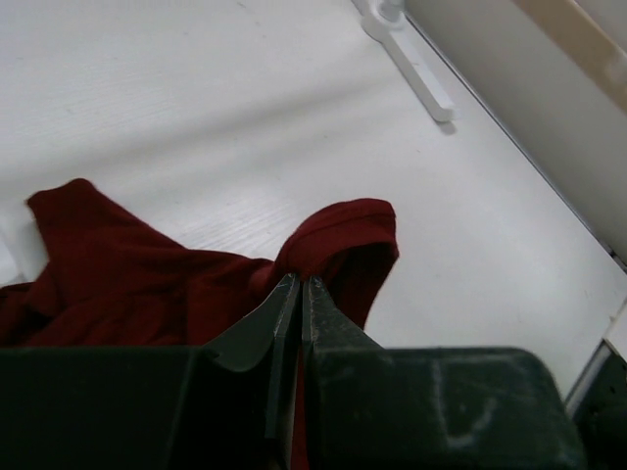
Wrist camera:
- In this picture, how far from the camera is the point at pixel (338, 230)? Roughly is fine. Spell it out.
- Sixteen centimetres
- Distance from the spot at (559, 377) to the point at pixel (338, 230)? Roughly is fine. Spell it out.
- Thirty-eight centimetres
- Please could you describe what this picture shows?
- A dark gripper is positioned at a piece of crumpled dark red fabric on a white surface, with a white bar-shaped object near the top.
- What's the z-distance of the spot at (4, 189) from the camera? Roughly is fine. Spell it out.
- Twenty-nine centimetres
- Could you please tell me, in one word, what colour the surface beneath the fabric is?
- White
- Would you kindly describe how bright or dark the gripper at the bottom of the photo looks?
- The gripper looks very dark, with little detail visible in its shadowed parts.
